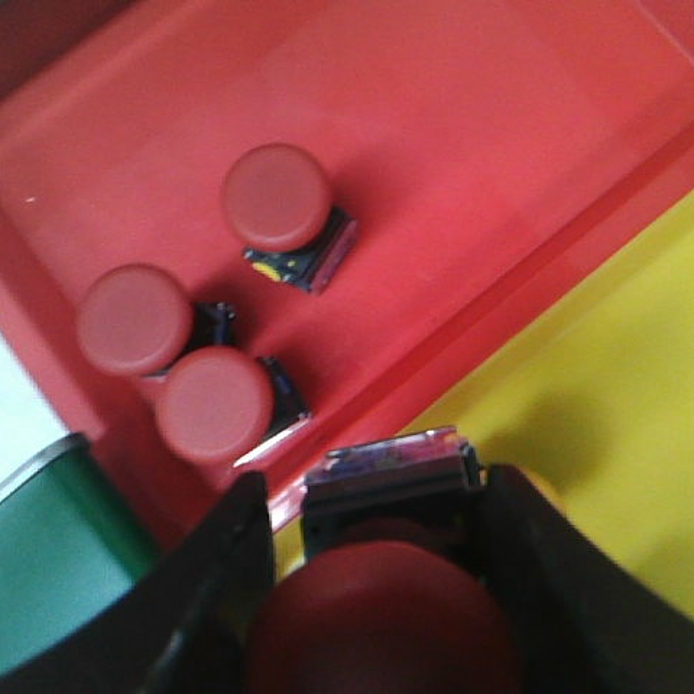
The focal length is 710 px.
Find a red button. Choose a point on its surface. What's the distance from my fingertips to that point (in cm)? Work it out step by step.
Where the fingertips would meet: pixel (388, 524), depth ~ 11.7 cm
Red button: pixel (278, 188), depth ~ 23.9 cm
Ahead = object depth - fingertip depth = 23.9 - 11.7 = 12.2 cm
Right of the fingertips ~ -3.6 cm
Down from the fingertips ~ -8.0 cm
Total distance = sqrt(ahead**2 + right**2 + down**2) = sqrt(12.2**2 + (-3.6)**2 + (-8.0)**2) = 15.0 cm
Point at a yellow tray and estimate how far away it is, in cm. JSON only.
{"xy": [673, 393], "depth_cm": 30.0}
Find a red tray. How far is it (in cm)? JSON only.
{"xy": [499, 140], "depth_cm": 32.1}
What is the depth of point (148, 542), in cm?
24.2
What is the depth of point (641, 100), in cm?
32.2
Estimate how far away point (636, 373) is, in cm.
30.2
